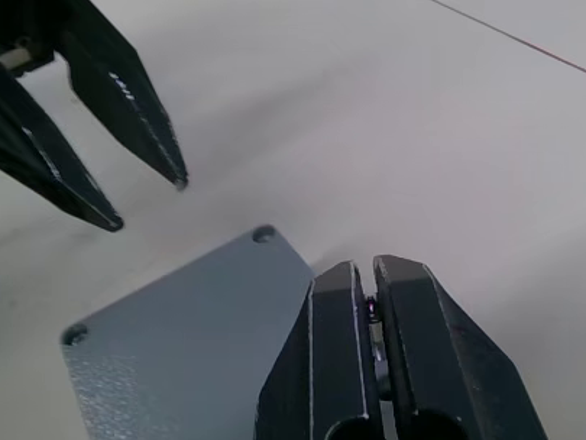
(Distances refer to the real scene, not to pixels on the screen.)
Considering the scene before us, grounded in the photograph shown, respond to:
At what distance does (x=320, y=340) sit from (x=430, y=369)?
0.048 ft

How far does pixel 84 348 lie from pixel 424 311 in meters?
0.102

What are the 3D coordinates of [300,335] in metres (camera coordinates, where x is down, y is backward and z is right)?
(0.016, -0.077, 0.001)

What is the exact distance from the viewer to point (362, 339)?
73mm

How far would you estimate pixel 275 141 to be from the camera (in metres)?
0.298

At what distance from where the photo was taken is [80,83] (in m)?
0.174

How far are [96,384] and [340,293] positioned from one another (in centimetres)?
8.2

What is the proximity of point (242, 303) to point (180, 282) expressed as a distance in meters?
0.020

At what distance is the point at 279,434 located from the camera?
2.48 inches

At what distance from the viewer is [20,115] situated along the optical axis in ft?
0.468

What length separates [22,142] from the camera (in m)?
0.140

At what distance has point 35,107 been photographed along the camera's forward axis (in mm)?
146

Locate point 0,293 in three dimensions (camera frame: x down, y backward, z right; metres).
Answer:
(0.033, -0.258, -0.131)

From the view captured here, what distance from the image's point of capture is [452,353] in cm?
6.8

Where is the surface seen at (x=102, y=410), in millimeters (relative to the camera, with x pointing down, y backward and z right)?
(45, -132, -45)

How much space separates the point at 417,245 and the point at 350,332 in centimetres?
16.2

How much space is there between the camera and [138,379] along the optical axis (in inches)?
5.26
